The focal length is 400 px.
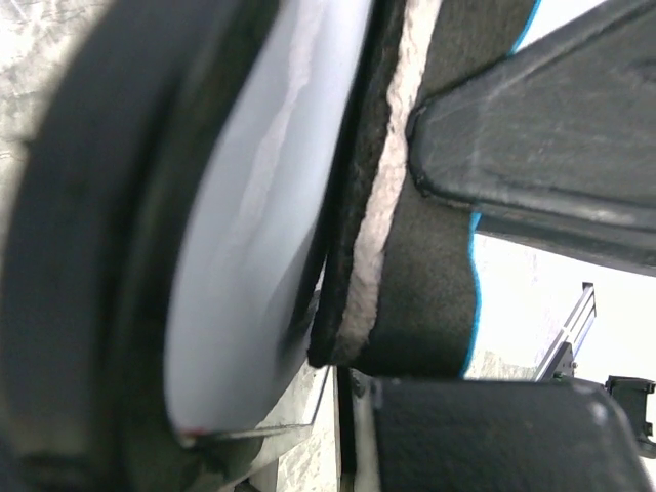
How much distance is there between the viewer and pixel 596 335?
80.0cm

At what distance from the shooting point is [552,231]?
0.063 metres

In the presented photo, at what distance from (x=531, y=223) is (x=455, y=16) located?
0.108ft

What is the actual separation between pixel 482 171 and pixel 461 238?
0.011 m

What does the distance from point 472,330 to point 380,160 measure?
3.0 cm

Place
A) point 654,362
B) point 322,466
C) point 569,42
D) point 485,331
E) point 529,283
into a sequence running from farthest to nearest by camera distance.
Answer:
point 654,362 → point 529,283 → point 485,331 → point 322,466 → point 569,42

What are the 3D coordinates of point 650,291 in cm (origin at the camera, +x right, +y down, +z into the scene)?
(57.7, 7.7, 70.6)

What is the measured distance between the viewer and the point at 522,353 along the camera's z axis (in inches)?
20.31

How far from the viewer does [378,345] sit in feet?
0.212

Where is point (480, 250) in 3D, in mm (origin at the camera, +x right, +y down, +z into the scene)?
(162, 2, 423)

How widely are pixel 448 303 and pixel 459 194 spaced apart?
0.017 m

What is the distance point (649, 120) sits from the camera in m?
0.060

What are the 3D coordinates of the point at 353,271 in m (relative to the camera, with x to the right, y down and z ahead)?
(0.004, 0.004, 0.063)

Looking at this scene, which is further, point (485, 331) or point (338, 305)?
point (485, 331)

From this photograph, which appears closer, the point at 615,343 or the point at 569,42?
the point at 569,42

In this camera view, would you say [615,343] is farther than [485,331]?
Yes

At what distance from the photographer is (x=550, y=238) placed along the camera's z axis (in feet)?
0.212

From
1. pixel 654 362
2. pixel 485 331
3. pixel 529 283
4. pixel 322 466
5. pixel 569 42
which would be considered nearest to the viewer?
pixel 569 42

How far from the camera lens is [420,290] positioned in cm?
6.3

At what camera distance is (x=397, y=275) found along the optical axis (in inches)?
2.49

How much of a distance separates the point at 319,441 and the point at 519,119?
0.828 feet

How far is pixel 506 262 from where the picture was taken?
47.4 centimetres
